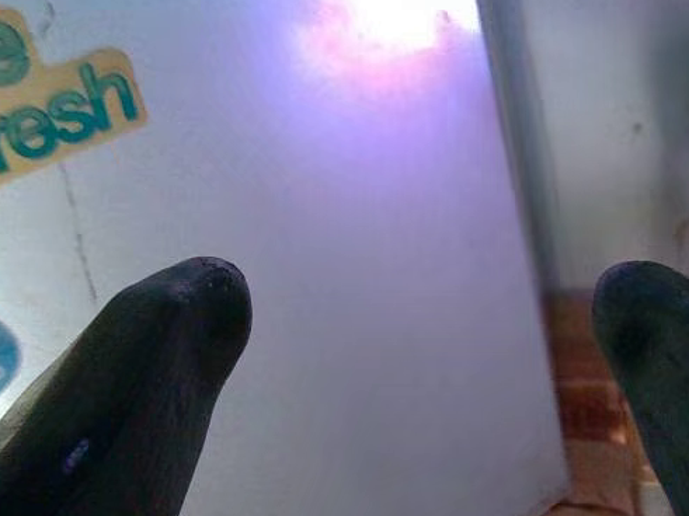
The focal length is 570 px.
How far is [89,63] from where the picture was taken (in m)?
0.319

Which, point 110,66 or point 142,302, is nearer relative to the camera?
point 142,302

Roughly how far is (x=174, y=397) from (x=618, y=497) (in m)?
0.720

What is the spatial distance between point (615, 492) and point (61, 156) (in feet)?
2.195

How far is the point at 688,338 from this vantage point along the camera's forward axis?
0.073 meters

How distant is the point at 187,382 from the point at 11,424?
22 mm

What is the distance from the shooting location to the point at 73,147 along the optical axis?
32.8 centimetres

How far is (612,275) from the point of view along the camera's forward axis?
0.102 meters

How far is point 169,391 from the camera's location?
0.246 ft

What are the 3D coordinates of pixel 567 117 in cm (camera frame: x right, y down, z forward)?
(32.9, -20.8, 82.2)

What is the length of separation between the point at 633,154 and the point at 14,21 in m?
0.794

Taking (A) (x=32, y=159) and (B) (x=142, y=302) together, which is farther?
(A) (x=32, y=159)

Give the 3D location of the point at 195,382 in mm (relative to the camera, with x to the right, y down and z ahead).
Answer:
(-21, 18, 85)

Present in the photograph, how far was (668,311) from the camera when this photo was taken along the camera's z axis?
78mm

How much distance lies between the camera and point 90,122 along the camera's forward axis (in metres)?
0.328

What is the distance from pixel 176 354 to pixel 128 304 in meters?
0.010

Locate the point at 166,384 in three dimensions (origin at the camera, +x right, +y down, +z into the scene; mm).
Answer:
(-22, 16, 74)

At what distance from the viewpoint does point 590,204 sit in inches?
34.40

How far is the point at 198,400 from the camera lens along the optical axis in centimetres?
8.7
